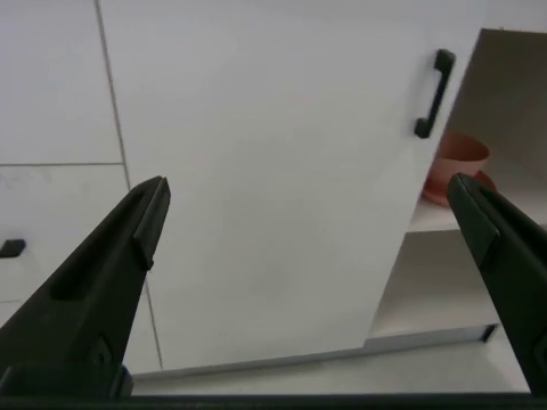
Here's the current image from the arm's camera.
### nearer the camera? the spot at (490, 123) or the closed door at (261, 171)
Closer: the closed door at (261, 171)

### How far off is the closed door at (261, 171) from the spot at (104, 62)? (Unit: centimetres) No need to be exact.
Around 19 cm, point to point.

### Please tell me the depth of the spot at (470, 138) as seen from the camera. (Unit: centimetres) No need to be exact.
Depth: 68 cm.

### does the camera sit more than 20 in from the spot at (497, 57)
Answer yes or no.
Yes

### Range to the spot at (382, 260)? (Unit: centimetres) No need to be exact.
Estimated at 57 cm.

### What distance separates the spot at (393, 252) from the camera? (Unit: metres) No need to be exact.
About 0.57 m.

